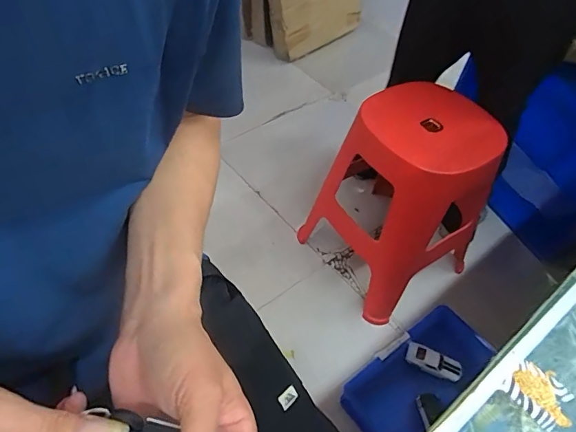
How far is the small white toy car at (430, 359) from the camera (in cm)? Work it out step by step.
Edge pixels: (406, 350), (461, 376)
True size ≈ 14.8 cm
Size in the image = √((461 - 406)² + (376 - 350)²) = 61 px
Focal length ≈ 440 px
Depth = focal length × true size / size in the image = 440 × 14.8 / 61 = 106.8 cm
